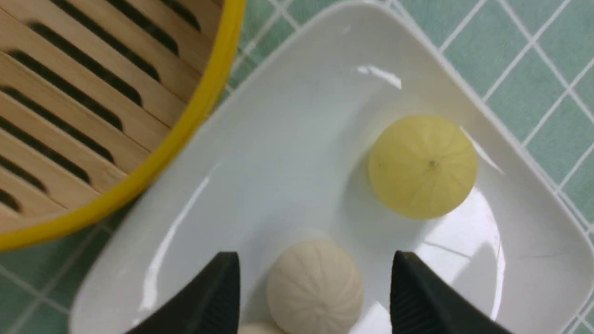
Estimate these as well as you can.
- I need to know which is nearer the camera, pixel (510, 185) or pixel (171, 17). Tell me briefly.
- Of the two, pixel (510, 185) and pixel (171, 17), the one nearest the camera is pixel (171, 17).
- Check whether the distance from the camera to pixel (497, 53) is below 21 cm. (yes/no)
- no
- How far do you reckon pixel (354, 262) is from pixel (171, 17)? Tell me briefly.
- Between pixel (354, 262) and pixel (171, 17), the distance is 15.8 cm.
